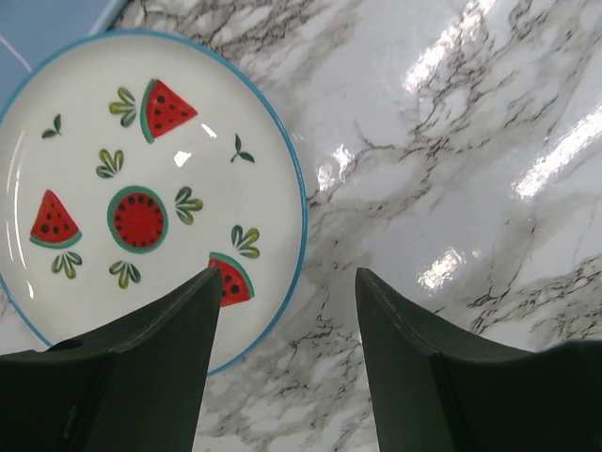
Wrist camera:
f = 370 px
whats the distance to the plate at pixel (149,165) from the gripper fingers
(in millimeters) 124 mm.
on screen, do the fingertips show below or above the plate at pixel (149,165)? Below.
